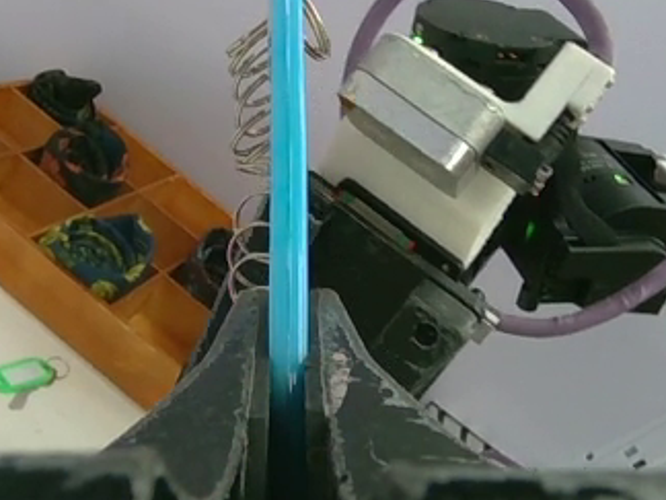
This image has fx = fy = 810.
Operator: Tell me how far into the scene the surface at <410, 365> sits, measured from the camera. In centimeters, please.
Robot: About 25.1 centimeters
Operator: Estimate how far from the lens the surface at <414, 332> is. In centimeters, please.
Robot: About 25.0 centimeters
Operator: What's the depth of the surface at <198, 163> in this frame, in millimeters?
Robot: About 844 millimeters
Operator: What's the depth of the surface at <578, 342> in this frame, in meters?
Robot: About 0.817 meters
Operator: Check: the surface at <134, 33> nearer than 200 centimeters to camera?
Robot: Yes
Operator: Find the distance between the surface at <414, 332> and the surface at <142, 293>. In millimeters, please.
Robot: About 443 millimeters
